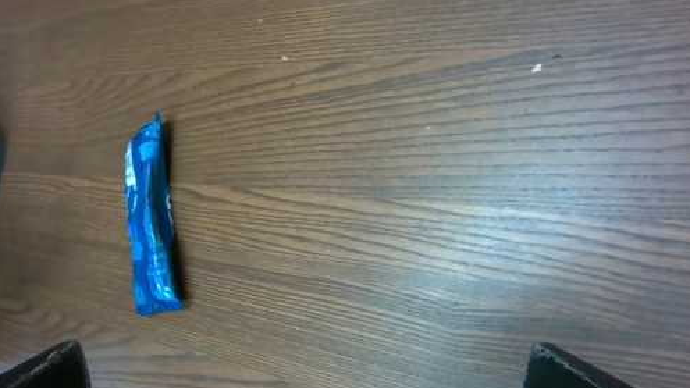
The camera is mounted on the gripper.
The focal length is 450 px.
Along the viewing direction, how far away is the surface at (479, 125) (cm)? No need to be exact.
35 cm
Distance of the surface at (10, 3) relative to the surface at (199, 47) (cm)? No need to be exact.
39 cm
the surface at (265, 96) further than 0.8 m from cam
No
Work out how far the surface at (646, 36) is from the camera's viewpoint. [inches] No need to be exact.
13 in
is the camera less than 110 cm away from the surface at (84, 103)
Yes
